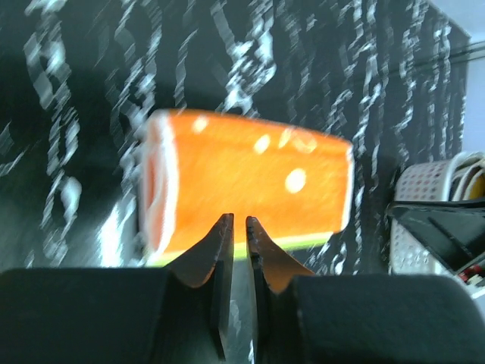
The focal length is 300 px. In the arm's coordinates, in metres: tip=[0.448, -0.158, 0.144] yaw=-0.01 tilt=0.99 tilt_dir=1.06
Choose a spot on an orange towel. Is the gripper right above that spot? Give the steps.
Orange towel: at (213, 164)
Going straight down, the gripper lands at: (167, 205)
Error right in the picture ≈ 0.043 m
Error up in the picture ≈ 0.031 m
Picture right, in the arm's axes = (cos(yaw), sin(yaw)) = (cos(-0.01), sin(-0.01)) = (1.000, -0.010)
Picture up, in the arm's axes = (-sin(yaw), cos(yaw)) = (0.010, 1.000)
Move = error right × picture right + error up × picture up = 0.043 × (1.000, -0.010) + 0.031 × (0.010, 1.000) = (0.043, 0.031) m
New position = tip + move = (0.448, -0.158) + (0.043, 0.031) = (0.491, -0.127) m
Length of the move = √(0.043² + 0.031²) = 0.053 m
Lined up (within 0.02 m)? 0.053 ≥ 0.02, so no
